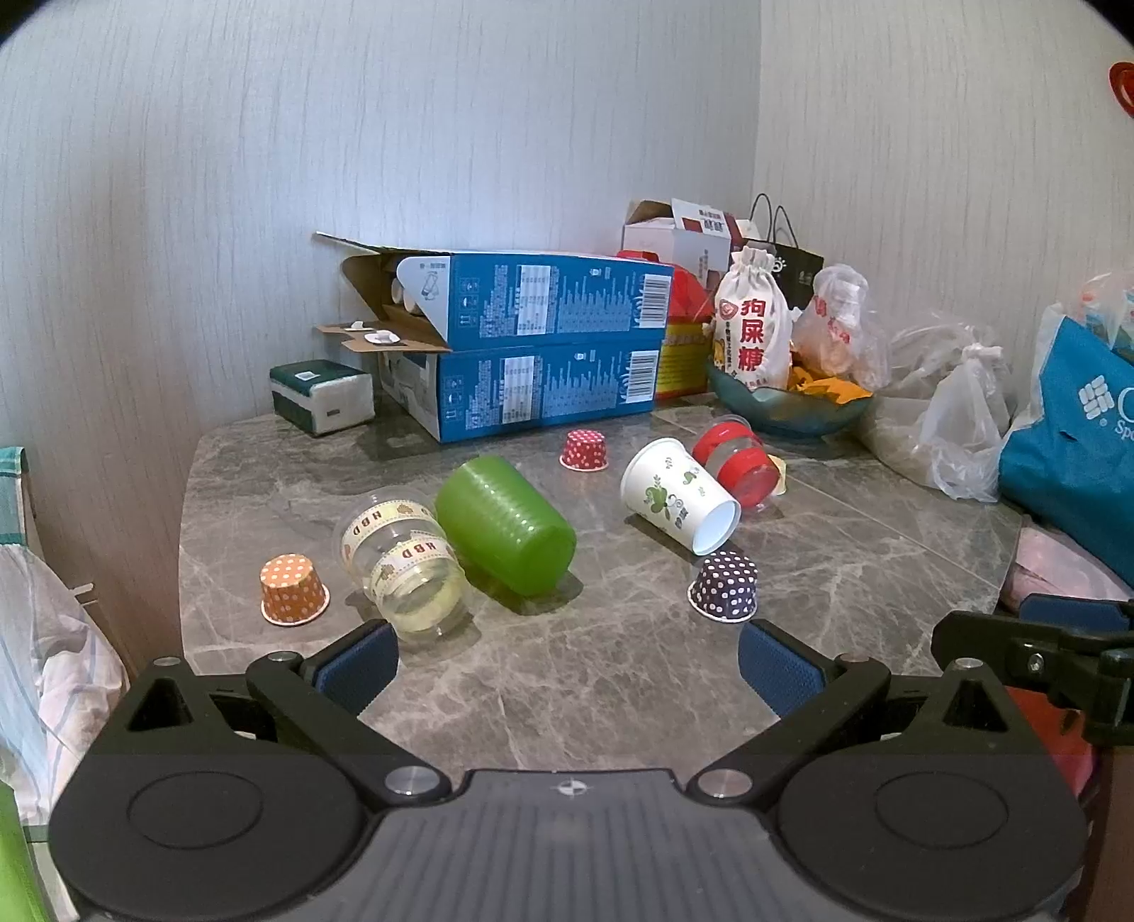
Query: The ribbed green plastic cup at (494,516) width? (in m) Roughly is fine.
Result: 0.06 m
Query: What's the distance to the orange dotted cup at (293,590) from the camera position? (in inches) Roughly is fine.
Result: 12 in
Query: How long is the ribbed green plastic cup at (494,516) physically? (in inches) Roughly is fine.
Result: 4 in
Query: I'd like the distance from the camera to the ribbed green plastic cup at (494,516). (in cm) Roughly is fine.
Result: 33 cm
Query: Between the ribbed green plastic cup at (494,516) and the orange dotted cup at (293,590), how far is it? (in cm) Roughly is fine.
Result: 14 cm
